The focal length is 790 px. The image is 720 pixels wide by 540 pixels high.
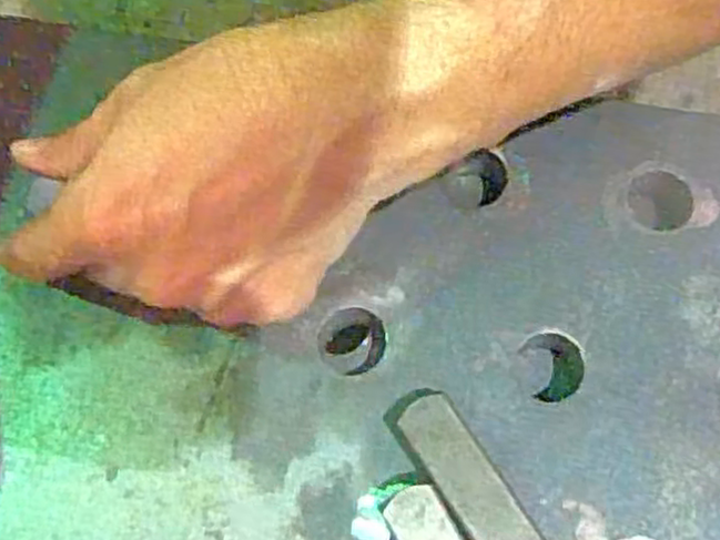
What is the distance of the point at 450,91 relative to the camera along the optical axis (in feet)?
0.743

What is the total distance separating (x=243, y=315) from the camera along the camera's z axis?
0.247m

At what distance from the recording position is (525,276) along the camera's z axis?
0.944ft

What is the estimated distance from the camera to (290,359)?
0.922 ft

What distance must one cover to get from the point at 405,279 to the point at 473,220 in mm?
35

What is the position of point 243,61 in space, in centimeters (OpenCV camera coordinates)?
(-3.1, -5.6, 22.0)

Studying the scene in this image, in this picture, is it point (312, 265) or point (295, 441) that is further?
point (295, 441)

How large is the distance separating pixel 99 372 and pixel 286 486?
0.257ft

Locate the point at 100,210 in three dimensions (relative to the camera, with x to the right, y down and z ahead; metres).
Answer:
(-0.070, -0.016, 0.219)

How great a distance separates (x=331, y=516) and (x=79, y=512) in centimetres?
8.4

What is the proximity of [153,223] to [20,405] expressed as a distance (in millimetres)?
105

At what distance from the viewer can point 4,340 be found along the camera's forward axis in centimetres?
28.9

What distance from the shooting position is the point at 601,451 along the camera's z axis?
26.3 centimetres

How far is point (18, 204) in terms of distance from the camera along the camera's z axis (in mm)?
309

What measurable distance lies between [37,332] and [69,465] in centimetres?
5.0

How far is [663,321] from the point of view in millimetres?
277

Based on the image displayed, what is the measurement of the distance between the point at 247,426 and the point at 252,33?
0.426 feet

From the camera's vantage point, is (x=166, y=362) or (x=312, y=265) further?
(x=166, y=362)

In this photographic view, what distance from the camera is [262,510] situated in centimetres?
26.4

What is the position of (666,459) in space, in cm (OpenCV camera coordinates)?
(10.4, 6.4, 26.0)
